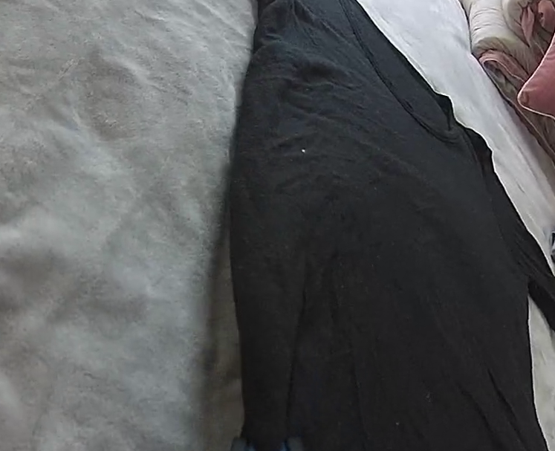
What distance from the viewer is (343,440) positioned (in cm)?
20.2

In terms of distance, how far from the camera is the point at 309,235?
0.841 ft

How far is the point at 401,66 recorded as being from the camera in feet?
1.810

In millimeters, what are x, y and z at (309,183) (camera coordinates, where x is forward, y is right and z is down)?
(286, 16, -22)

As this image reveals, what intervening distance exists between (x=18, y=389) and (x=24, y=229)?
0.166 ft

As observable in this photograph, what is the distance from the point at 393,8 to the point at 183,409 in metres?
0.688

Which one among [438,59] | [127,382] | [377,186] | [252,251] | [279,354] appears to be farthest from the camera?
[438,59]

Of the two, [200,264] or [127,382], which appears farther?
[200,264]

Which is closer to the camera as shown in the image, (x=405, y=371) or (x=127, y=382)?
(x=127, y=382)

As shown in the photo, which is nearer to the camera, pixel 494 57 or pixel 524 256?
pixel 524 256

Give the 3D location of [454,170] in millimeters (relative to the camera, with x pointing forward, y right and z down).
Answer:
(501, 164, -55)

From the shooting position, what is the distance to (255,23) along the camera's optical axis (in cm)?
35.5

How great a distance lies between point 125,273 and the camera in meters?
0.176

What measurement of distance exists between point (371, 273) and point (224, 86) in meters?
0.123

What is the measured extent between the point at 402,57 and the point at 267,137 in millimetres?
359

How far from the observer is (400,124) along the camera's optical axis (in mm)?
449

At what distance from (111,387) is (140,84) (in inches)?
5.43

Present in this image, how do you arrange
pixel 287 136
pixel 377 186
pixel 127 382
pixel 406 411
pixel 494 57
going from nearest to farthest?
pixel 127 382, pixel 406 411, pixel 287 136, pixel 377 186, pixel 494 57

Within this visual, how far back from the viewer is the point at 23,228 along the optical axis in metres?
0.155

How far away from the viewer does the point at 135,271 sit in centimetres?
18.0

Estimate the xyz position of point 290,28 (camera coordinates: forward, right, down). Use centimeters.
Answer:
(37.8, 0.9, -14.1)

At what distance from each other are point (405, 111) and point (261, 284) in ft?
1.066

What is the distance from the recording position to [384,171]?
372 mm
